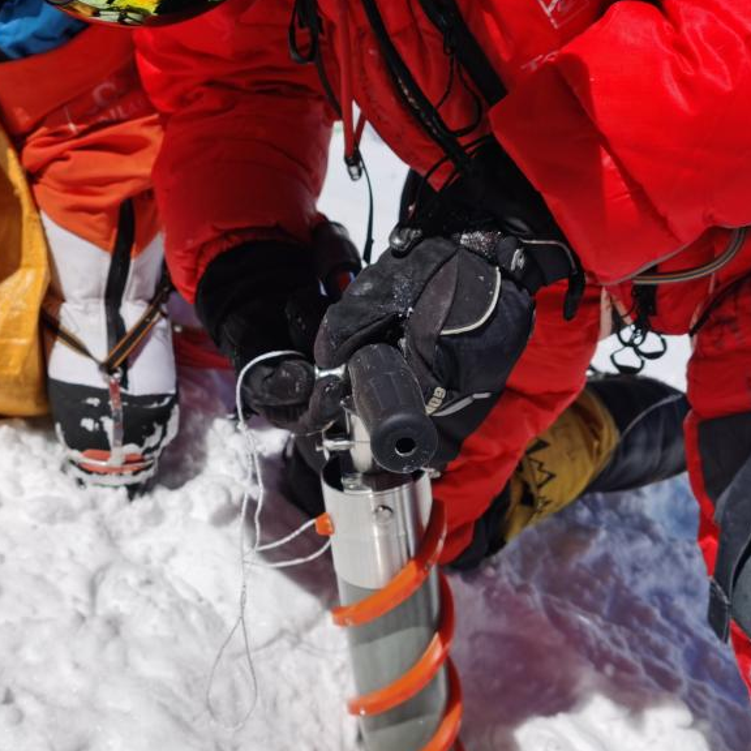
Query: How wide should I open the fingers to get around the black glove at 453,294, in cm?
Result: Approx. 12.1 cm.
